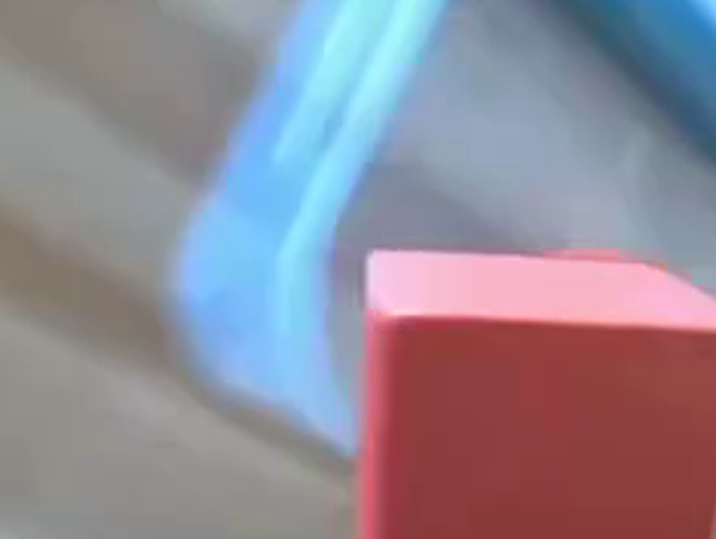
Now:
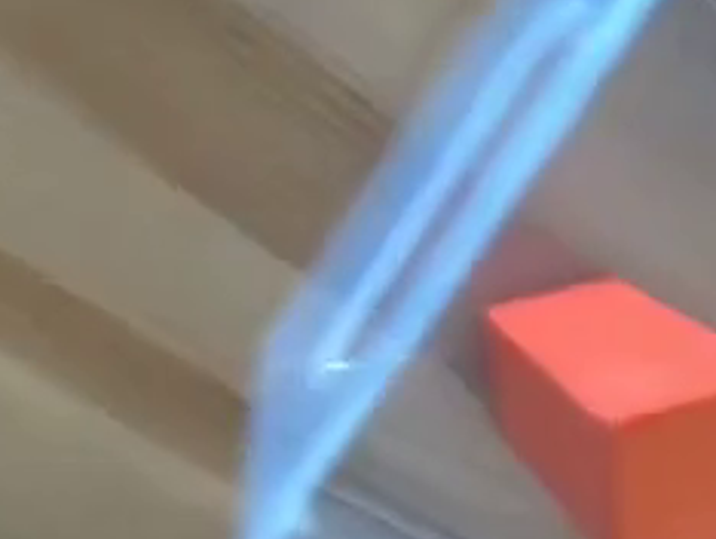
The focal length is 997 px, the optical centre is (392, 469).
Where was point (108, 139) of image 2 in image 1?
[37, 75]
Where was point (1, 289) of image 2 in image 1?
out of view
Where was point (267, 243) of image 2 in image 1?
[177, 165]
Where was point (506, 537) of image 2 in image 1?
hidden
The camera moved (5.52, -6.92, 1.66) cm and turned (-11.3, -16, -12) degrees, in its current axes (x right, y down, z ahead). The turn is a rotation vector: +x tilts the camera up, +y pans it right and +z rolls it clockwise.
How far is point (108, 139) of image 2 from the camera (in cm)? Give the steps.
Same point in image 1: (37, 75)
Lens distortion: small
Without the rotation = (37, 75) rotated by (11.3, 16, 12) degrees = (421, -190)
Disparity in y = -190 - 139 = -329 px
Pixels from centre = -190 - 469 = -659 px
Depth = (focal length · move down - pixels from centre · move ahead) / disparity = (997 · (-6.92) - (-659) · 1.66) / (-329) = (-6899.24 - (-1093.94)) / (-329) = -5805.3 / (-329) = 17.6 cm
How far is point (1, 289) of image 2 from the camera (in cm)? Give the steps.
Same point in image 1: out of view, so can't triangulate
Estimated depth ≈ 18.1 cm
